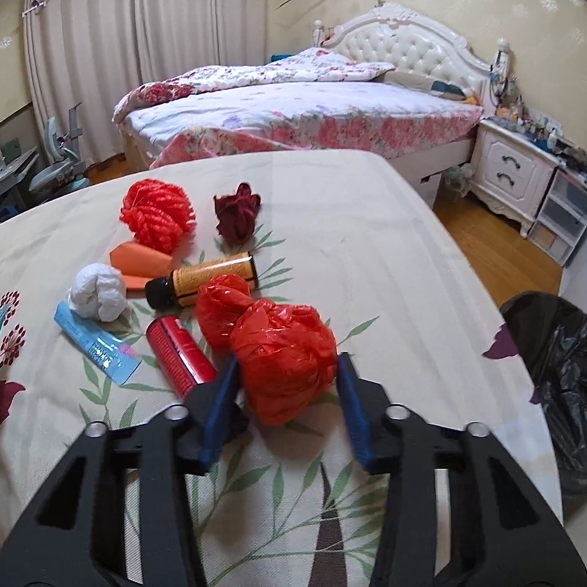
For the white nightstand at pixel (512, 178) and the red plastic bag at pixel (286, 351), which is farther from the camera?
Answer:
the white nightstand
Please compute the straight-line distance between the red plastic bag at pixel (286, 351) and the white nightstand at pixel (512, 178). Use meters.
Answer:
1.758 m
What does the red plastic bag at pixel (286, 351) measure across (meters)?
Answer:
0.037 m
